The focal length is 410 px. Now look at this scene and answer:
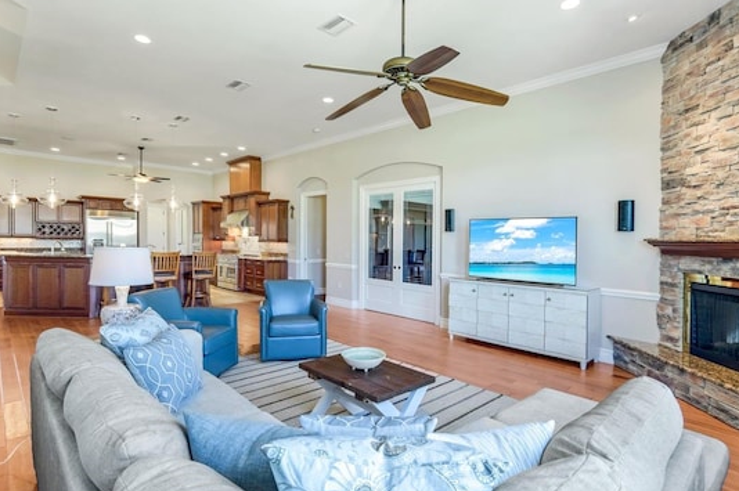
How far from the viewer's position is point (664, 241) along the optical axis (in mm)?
3900

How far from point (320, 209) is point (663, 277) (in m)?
6.46

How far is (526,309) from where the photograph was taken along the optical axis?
4628mm

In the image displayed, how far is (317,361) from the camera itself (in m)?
3.03

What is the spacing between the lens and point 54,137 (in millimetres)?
8161

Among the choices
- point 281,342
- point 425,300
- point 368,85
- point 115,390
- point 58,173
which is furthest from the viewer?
point 58,173

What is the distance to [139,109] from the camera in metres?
6.31

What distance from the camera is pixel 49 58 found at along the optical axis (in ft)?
14.8

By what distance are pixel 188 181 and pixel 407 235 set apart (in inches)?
304

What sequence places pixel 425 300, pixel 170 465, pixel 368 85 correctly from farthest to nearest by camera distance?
pixel 425 300 > pixel 368 85 > pixel 170 465

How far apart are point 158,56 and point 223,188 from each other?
763 cm

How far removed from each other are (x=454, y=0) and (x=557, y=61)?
67.9 inches

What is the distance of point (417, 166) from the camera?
6.50 meters

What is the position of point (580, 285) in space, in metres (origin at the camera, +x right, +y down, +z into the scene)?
(2.39, 0.46, 4.67)

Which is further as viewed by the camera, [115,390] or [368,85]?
[368,85]

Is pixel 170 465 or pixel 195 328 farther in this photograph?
pixel 195 328

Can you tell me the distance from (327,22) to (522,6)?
1671mm

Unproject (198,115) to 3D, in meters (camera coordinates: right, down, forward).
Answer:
(-2.70, -2.05, 6.56)

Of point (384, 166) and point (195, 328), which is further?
point (384, 166)

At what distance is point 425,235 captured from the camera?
6447mm

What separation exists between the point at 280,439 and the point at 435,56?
98.2 inches

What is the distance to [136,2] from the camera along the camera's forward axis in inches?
135

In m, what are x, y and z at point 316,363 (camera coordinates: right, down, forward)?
(-0.39, 0.86, 2.99)
